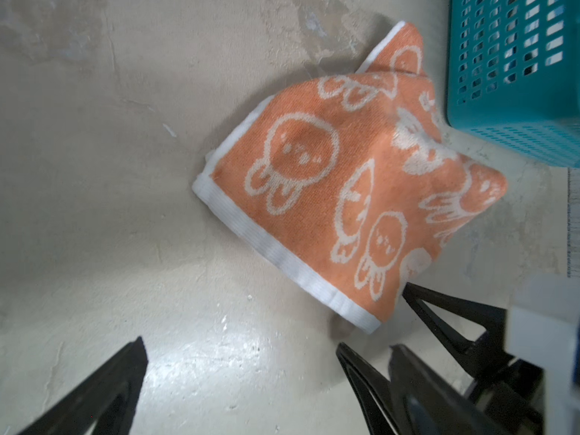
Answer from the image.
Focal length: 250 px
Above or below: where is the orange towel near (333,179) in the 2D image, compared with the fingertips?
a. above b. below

a

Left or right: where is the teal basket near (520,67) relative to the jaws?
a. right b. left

a

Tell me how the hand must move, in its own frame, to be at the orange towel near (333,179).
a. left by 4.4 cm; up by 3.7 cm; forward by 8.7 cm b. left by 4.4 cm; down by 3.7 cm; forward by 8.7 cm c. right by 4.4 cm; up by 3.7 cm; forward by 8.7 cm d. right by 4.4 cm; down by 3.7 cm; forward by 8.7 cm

c

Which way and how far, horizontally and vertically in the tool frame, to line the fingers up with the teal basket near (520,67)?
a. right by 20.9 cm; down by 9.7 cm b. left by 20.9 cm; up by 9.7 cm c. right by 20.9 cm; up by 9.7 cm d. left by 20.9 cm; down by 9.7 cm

c

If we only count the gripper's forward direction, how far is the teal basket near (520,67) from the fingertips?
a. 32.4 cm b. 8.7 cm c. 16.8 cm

c

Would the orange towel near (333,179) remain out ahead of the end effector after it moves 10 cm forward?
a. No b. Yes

a

